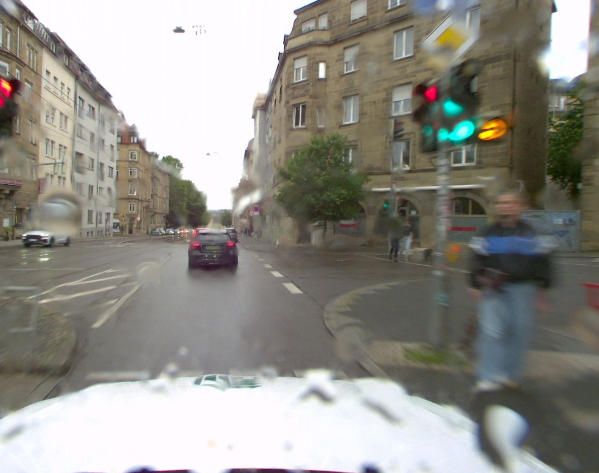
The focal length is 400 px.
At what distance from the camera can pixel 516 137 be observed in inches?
969

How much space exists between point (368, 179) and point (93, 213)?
41813mm

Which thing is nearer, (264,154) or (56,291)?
(56,291)

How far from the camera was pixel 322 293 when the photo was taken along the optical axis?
8.90 meters

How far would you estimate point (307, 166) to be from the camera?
23.2m

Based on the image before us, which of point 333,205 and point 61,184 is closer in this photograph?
point 333,205

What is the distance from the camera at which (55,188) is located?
39.1m

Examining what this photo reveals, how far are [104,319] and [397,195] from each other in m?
23.2

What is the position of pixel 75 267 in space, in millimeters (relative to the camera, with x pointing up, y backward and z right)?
(-1121, -13421, -8122)

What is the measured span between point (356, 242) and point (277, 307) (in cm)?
2193

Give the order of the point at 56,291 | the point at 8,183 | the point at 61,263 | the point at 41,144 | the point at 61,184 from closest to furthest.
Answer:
the point at 56,291 → the point at 61,263 → the point at 8,183 → the point at 41,144 → the point at 61,184

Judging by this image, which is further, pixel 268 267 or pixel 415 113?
pixel 268 267

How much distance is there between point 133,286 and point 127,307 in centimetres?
248

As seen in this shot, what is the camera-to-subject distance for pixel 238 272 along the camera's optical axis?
1296 centimetres

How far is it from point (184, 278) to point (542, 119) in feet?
93.1

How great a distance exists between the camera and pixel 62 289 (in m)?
8.46

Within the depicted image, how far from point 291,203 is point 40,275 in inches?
623

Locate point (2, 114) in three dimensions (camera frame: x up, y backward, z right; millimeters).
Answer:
(1334, -3898, -3284)

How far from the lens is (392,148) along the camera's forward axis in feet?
88.4

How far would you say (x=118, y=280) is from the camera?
34.1 ft

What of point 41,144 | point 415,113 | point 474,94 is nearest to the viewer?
point 474,94

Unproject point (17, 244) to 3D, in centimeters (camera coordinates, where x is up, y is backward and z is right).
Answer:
(-69, -2714, -2128)

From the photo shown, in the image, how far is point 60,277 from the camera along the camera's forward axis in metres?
10.7
